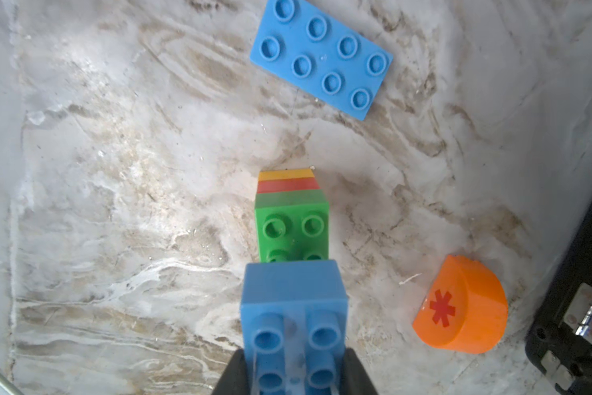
The camera sees the blue brick @ [308, 47] at a depth of 0.13 meters.
The camera sees the red asterisk at a depth of 0.19 meters.
The longest visible dimension of the blue brick @ [308, 47] is 0.06 meters.
Between the blue brick @ [308, 47] and the red asterisk @ [441, 306], the distance is 0.18 meters.
